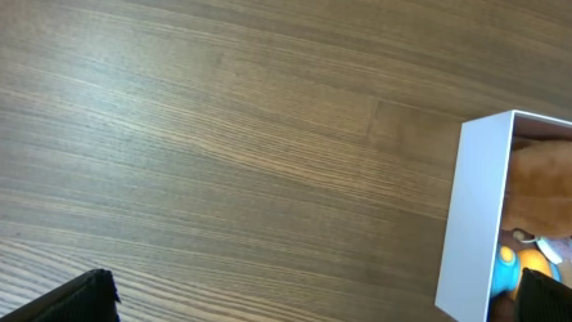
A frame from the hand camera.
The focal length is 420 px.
[request] Work out how far the spot at pixel (90, 9) is from the camera's viewpoint. Give it in m. Round it. Use a full sentence.
[reply] The z-distance from the camera to the spot at pixel (90, 9) is 0.42 m.
[request] How long would a straight line from the spot at pixel (527, 148) to the spot at pixel (90, 9) be? Give it in m. Round it. Use a full sentence.
[reply] In the real scene, the spot at pixel (527, 148) and the spot at pixel (90, 9) are separated by 0.44 m, point to point.
[request] what is distance of the spot at pixel (187, 130) to the camera
Give it in m. Round it. Use a full sentence.
[reply] The estimated depth of the spot at pixel (187, 130) from the camera is 0.41 m.
[request] What's the camera's distance to the spot at pixel (271, 30)? Give it in m. Round it. Tell me briefly.
[reply] The depth of the spot at pixel (271, 30) is 0.42 m.
[request] Work out how far the spot at pixel (527, 148) is from the camera's viewpoint. Give it in m. Round it. Use a full sentence.
[reply] The estimated depth of the spot at pixel (527, 148) from the camera is 0.37 m.
